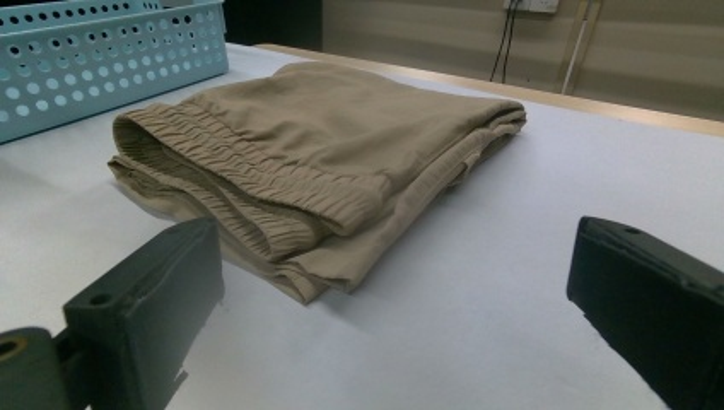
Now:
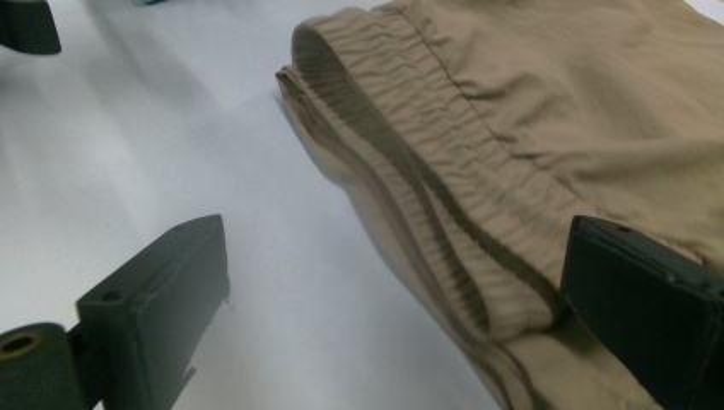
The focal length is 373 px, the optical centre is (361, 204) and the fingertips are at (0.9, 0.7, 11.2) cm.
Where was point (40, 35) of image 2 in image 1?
out of view
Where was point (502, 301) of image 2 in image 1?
[274, 228]
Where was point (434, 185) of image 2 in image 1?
[224, 184]
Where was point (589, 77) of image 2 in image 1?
[335, 121]
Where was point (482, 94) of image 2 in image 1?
[257, 137]
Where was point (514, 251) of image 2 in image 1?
[278, 201]
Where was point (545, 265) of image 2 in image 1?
[298, 202]
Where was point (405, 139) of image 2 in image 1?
[198, 163]
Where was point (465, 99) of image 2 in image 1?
[246, 141]
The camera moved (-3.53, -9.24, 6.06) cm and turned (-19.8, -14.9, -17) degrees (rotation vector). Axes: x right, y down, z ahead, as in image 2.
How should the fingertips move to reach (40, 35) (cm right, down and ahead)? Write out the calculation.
In image 1: out of view, so can't triangulate
Estimated depth ≈ 13.1 cm
Right of the camera = (x − centre x) × depth / focal length = (40 − 361) × 13.1 / 373 = -11.3 cm
Down from the camera = (y − centre y) × depth / focal length = (35 − 204) × 13.1 / 373 = -5.9 cm
From the fingertips = (right, down, depth) − fingertips = (-11.3, -5.9, 13.1) − (0.9, 0.7, 11.2) = (-12.2, -6.6, 1.9) cm
Between the fingers? no
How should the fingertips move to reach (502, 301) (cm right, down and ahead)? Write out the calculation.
In image 1: (274, 228)
Lens distortion: small
With the camera's turn undone = (274, 228) rotated by (19.8, 14.9, 17) degrees = (387, 86)
Shift in y = 86 − 301 = -215 px
Pixels from centre = 86 − 204 = -118 px
Depth = (focal length × move down − pixels from centre × move ahead) / shift = (373 × (-9.24) − (-118) × 6.06) / (-215) = (-3446.52 − (-715.08)) / (-215) = -2731.44 / (-215) = 12.7 cm
Right of the camera = (x − centre x) × depth / focal length = (502 − 361) × 12.7 / 373 = 4.8 cm
Down from the camera = (y − centre y) × depth / focal length = (301 − 204) × 12.7 / 373 = 3.3 cm
From the fingertips = (right, down, depth) − fingertips = (4.8, 3.3, 12.7) − (0.9, 0.7, 11.2) = (3.9, 2.6, 1.5) cm
Between the fingers? no
